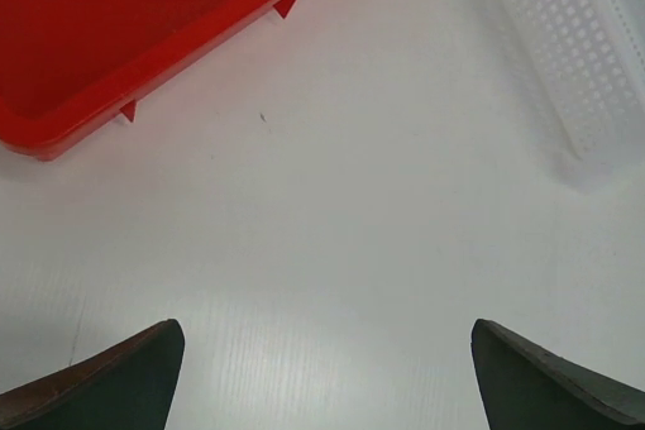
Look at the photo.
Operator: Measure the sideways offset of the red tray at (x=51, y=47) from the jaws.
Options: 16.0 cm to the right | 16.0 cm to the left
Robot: 16.0 cm to the left
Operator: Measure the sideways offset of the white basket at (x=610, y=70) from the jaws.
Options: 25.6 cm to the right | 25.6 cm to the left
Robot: 25.6 cm to the right
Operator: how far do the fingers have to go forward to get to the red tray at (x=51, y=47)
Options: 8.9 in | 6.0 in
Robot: 8.9 in
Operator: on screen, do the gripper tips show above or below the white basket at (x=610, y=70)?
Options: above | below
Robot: below
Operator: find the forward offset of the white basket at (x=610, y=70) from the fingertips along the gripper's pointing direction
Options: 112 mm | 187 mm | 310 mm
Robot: 310 mm
